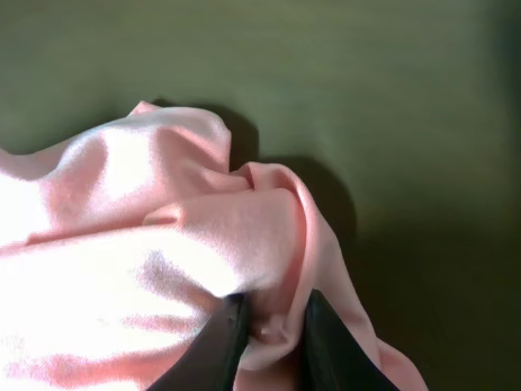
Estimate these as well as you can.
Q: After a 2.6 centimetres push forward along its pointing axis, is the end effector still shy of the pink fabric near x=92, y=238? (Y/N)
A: N.
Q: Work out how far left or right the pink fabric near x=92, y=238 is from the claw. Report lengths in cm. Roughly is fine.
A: left by 5
